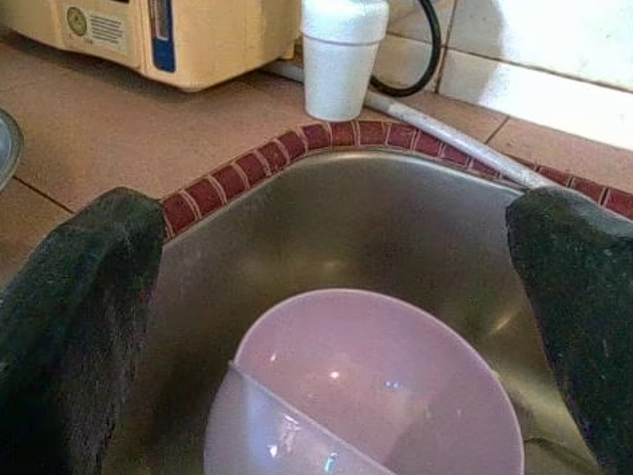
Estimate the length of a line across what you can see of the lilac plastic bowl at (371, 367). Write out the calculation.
Physical size: about 13.7 cm
Edges: (278, 306), (523, 469)
Size in pixels = sqrt((523 - 278)^2 + (469 - 306)^2) = 294 px
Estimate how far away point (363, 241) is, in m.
0.34
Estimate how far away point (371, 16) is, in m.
0.31
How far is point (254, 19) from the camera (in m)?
0.34
